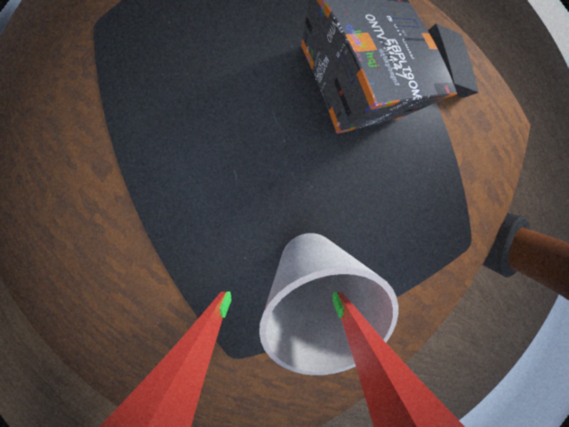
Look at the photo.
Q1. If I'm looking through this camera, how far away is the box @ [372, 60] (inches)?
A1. The camera is 3 inches from the box @ [372, 60].

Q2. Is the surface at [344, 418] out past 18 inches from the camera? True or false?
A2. True

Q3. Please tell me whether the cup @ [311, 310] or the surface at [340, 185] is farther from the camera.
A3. I'd go with the surface at [340, 185].

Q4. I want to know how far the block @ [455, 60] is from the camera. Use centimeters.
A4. 13 centimeters.

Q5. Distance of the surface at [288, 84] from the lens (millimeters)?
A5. Approximately 160 millimeters.

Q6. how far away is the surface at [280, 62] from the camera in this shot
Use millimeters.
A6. The depth is 156 millimeters.

